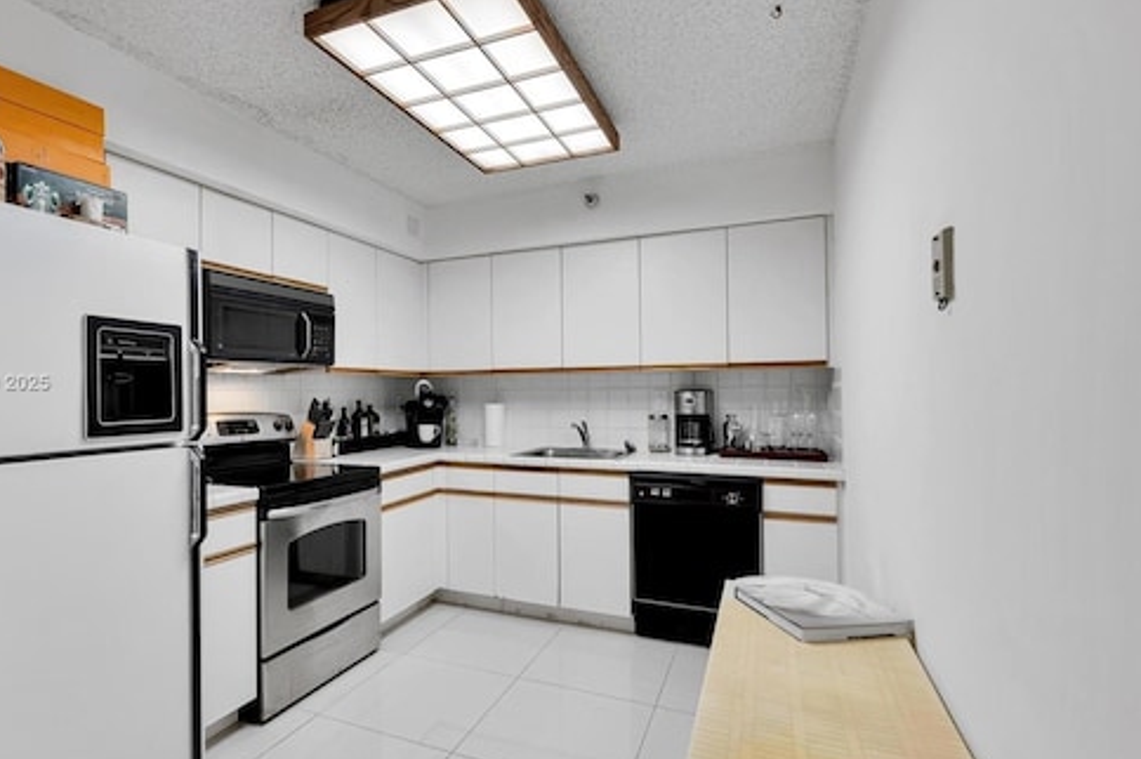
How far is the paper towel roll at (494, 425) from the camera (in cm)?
399.2
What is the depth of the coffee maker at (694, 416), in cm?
351.1
